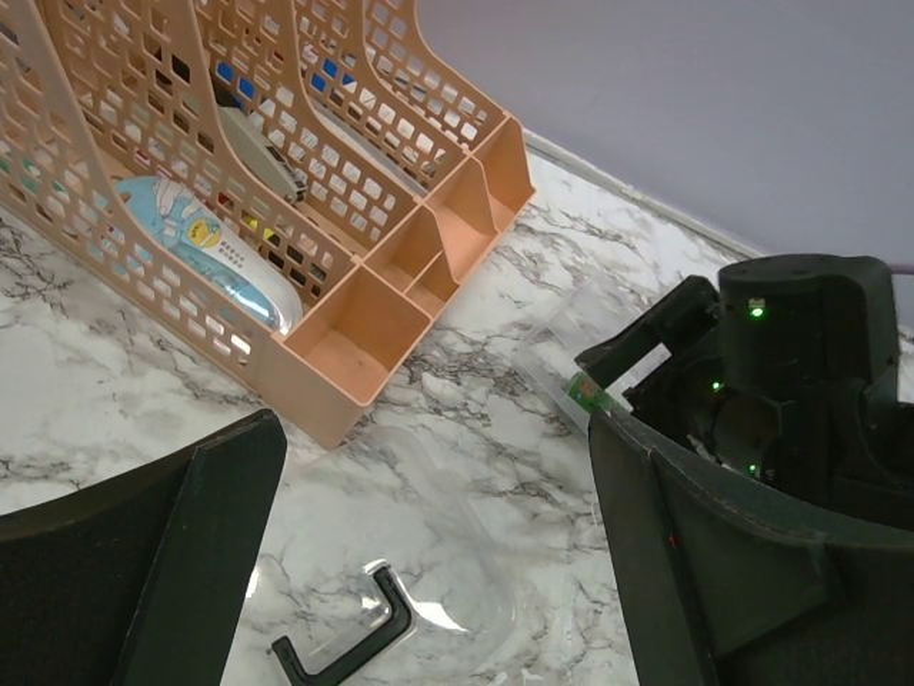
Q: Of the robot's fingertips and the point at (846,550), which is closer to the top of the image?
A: The robot's fingertips.
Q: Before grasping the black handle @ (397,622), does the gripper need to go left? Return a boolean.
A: True
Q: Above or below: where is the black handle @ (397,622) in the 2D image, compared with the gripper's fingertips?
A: Below.
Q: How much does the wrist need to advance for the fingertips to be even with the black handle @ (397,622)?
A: Roughly 1.0cm.
